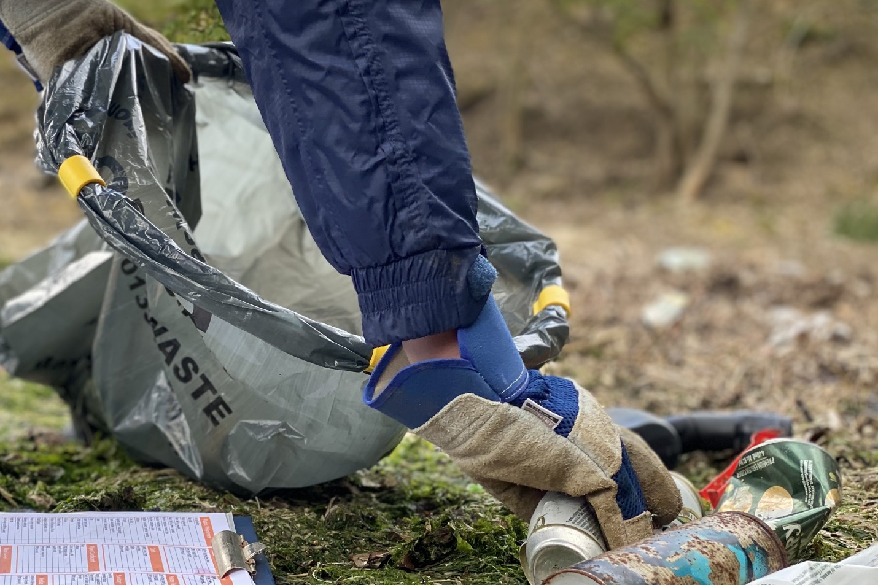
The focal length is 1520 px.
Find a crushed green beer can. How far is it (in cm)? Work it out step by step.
Pixel: (785, 490)
Opposite edges: (730, 470), (835, 507)
Span in the image = √((835 - 730)² + (507 - 470)²) = 111 px
True span ≈ 7.7 cm
Depth = focal length · true span / span in the image = 1520 · 7.7 / 111 = 105.4 cm
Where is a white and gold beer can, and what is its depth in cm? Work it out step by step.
Pixel: (580, 531)
Opposite edges: (519, 552), (698, 496)
Span in the image = √((698 - 519)² + (552 - 496)²) = 188 px
True span ≈ 12.2 cm
Depth = focal length · true span / span in the image = 1520 · 12.2 / 188 = 98.6 cm
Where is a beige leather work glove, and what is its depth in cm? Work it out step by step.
Pixel: (525, 430)
Opposite edges: (384, 355), (676, 515)
Span in the image = √((676 - 384)² + (515 - 355)²) = 333 px
True span ≈ 21.4 cm
Depth = focal length · true span / span in the image = 1520 · 21.4 / 333 = 97.7 cm
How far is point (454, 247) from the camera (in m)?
0.917
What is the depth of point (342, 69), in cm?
91.3
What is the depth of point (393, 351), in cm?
97.1
